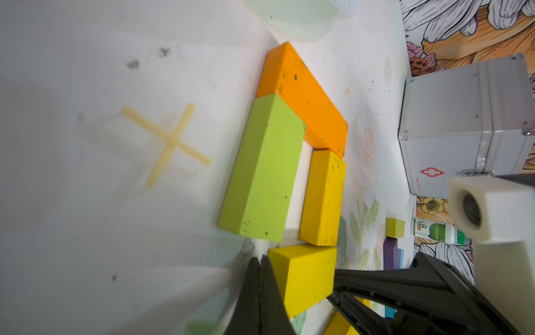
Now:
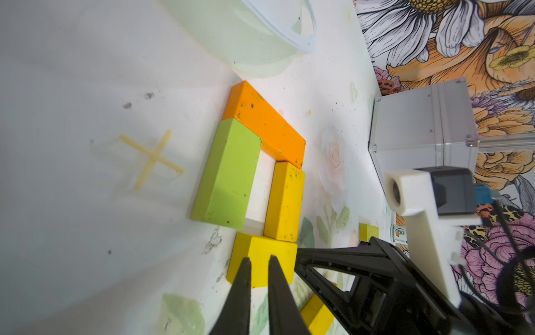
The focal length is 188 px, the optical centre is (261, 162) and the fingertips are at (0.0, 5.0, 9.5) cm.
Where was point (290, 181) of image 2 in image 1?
[332, 174]
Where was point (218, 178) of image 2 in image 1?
[256, 175]
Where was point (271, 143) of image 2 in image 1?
[314, 127]
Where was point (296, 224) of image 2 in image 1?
[336, 225]
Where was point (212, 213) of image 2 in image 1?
[249, 223]
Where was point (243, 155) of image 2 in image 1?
[285, 143]
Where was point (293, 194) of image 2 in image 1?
[335, 189]
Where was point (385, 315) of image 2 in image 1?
out of view
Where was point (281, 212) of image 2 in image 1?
[322, 211]
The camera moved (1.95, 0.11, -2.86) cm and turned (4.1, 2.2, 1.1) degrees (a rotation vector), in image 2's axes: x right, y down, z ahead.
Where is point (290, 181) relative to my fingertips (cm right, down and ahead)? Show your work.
Match in image 1: (332, 174)
Lens distortion: small
Corrected for the turn = (332, 174) rotated by (-4.1, -2.2, -1.1) degrees = (325, 186)
Disparity in x = 325 - 290 = 35 px
Pixels from centre = 325 - 261 = 64 px
Depth = (focal length * move right - pixels from centre * move ahead) / disparity = (188 * 1.95 - 64 * (-2.86)) / 35 = (366.6 - (-183.04)) / 35 = 549.64 / 35 = 15.7 cm
Right of the camera = (x - centre x) * depth / focal length = (290 - 261) * 15.7 / 188 = 2.4 cm
Down from the camera = (y - centre y) * depth / focal length = (181 - 162) * 15.7 / 188 = 1.6 cm
Offset = (right, down, depth) - fingertips = (2.4, 1.6, 15.7) - (0.0, 5.0, 9.5) = (2.4, -3.4, 6.2) cm
Between the fingers? no
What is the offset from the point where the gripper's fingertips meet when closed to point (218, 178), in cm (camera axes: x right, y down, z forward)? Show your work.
Match in image 1: (256, 175)
Lens distortion: small
Corrected for the turn = (256, 175) rotated by (-4.1, -2.2, -1.1) degrees = (249, 189)
Disparity in x = 249 - 218 = 31 px
Pixels from centre = 249 - 261 = -12 px
Depth = (focal length * move right - pixels from centre * move ahead) / disparity = (188 * 1.95 - (-12) * (-2.86)) / 31 = (366.6 - 34.32) / 31 = 332.28 / 31 = 10.7 cm
Right of the camera = (x - centre x) * depth / focal length = (218 - 261) * 10.7 / 188 = -2.4 cm
Down from the camera = (y - centre y) * depth / focal length = (178 - 162) * 10.7 / 188 = 0.9 cm
Offset = (right, down, depth) - fingertips = (-2.4, 0.9, 10.7) - (0.0, 5.0, 9.5) = (-2.4, -4.1, 1.2) cm
Between the fingers? no
